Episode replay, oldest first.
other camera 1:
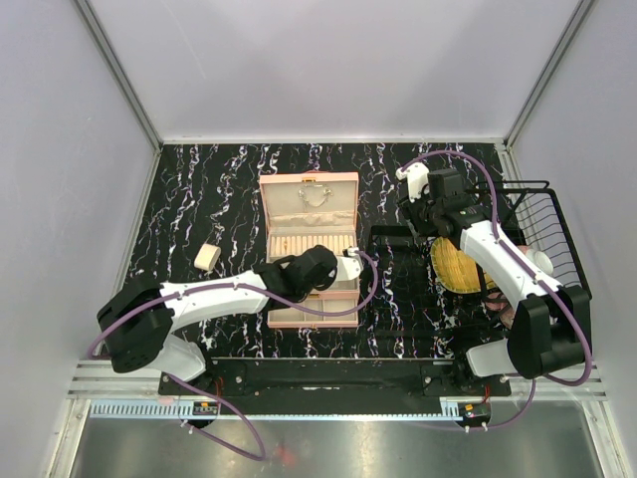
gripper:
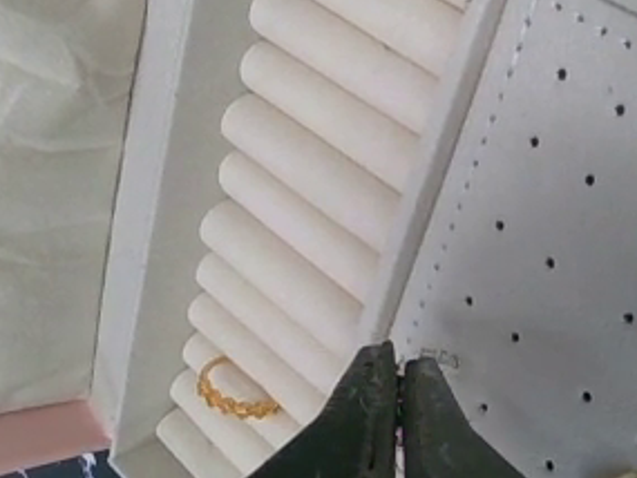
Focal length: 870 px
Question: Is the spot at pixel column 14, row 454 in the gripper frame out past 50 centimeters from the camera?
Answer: no

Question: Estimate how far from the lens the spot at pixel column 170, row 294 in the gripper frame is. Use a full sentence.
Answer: The z-distance from the camera to the spot at pixel column 170, row 294 in the gripper frame is 22.9 centimeters.

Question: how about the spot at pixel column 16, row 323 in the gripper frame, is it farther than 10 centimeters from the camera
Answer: yes

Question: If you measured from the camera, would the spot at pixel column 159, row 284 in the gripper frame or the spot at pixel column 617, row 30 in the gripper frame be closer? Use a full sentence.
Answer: Of the spot at pixel column 617, row 30 in the gripper frame and the spot at pixel column 159, row 284 in the gripper frame, the one nearer the lens is the spot at pixel column 617, row 30 in the gripper frame.

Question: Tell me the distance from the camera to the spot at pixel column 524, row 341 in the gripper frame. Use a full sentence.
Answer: The spot at pixel column 524, row 341 in the gripper frame is at a depth of 14.9 centimeters.

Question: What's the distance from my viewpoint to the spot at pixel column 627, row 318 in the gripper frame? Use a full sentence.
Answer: The spot at pixel column 627, row 318 in the gripper frame lies at roughly 13.4 centimeters from the camera.

